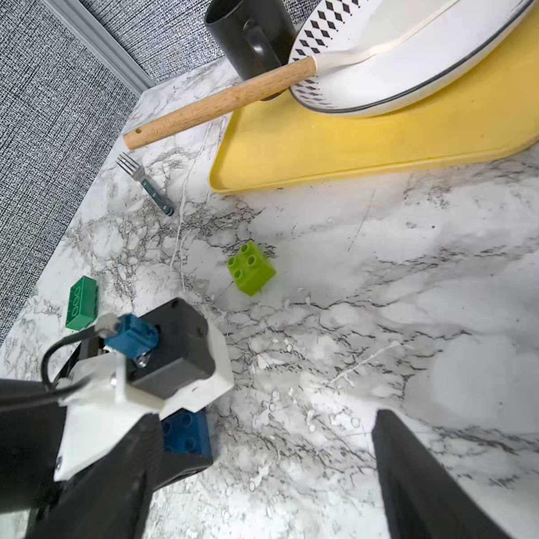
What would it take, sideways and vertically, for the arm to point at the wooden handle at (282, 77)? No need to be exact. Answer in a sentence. For a straight-on approach to the wooden handle, shift the end effector 1 cm to the right and 10 cm up.
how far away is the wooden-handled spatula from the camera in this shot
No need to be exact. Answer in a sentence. Measured from the camera, the wooden-handled spatula is 28 cm away.
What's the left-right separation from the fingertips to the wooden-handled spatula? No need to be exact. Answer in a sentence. The lateral move that lines the hand up with the wooden-handled spatula is 12 cm to the right.
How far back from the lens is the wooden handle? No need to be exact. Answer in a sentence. The wooden handle appears at a camera distance of 28 cm.
